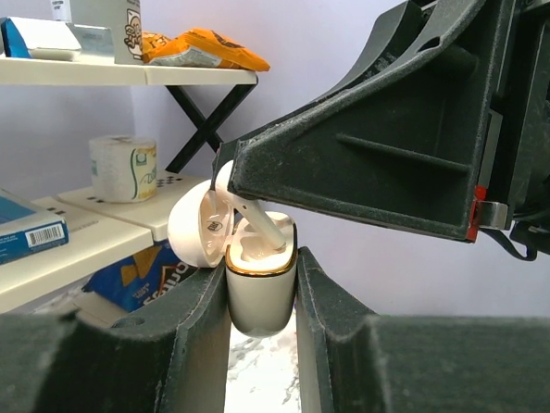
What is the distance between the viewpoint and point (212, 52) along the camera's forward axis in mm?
519

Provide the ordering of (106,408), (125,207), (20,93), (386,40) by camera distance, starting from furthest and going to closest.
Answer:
(20,93) → (125,207) → (386,40) → (106,408)

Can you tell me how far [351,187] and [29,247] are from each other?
1.358 feet

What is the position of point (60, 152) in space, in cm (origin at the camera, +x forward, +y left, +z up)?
(68.2, 40.2, 10.2)

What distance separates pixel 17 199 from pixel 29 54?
0.779 ft

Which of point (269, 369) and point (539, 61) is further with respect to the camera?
point (269, 369)

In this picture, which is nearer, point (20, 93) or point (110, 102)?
point (20, 93)

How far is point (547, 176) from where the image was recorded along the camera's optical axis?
156 millimetres

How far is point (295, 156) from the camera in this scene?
0.109m

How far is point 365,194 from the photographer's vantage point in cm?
11.9

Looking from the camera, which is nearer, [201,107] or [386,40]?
[386,40]

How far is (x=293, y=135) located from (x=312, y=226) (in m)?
0.634

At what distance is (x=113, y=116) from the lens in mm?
770

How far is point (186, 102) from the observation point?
716mm

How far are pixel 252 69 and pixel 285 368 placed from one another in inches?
18.90

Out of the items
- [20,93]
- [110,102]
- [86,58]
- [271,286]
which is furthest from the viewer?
[110,102]

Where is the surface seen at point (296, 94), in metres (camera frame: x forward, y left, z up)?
(0.678, -0.041, 0.208)

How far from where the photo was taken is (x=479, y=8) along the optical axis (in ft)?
0.393

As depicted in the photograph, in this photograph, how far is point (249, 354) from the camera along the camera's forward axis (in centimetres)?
59.3

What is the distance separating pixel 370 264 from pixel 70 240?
0.521 metres

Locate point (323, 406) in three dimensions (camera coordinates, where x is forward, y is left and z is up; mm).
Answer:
(57, -8, -32)

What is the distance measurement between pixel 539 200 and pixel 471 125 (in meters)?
0.078

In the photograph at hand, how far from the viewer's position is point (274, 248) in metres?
0.120
